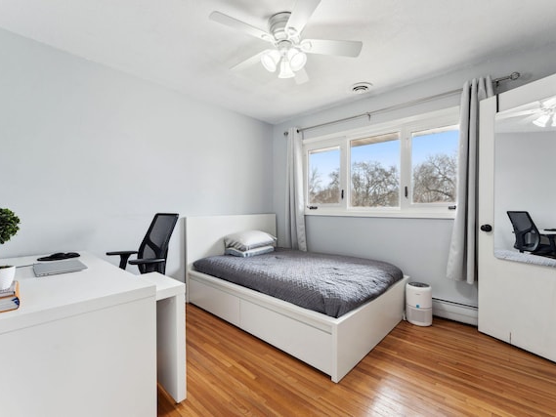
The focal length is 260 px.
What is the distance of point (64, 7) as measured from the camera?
1719 millimetres

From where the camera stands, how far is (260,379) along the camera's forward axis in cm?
172

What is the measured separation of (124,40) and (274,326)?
2.55 m

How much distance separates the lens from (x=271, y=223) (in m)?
4.03

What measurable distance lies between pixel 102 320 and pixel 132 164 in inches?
75.9

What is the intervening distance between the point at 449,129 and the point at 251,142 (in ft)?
8.04

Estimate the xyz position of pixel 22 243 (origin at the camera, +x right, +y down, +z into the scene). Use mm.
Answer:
(-1989, 275, 2030)

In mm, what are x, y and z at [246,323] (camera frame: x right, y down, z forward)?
(-278, 1025, 2331)

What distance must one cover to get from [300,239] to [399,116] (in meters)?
1.94

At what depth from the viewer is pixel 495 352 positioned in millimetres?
2055

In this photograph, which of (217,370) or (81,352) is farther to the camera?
(217,370)

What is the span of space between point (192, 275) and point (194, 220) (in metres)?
0.64

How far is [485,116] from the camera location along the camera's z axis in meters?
2.30

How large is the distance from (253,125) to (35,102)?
2435mm

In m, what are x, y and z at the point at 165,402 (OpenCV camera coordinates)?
(-0.65, 1.12, 1.51)

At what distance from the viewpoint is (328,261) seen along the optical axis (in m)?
2.84

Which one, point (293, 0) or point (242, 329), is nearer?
point (293, 0)

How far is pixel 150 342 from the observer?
1251 millimetres

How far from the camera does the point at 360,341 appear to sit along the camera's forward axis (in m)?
1.93

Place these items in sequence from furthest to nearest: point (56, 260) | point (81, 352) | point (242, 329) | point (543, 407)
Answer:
point (242, 329)
point (56, 260)
point (543, 407)
point (81, 352)

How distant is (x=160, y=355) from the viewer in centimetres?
156

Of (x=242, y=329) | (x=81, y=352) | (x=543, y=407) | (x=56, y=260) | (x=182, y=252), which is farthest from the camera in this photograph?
(x=182, y=252)
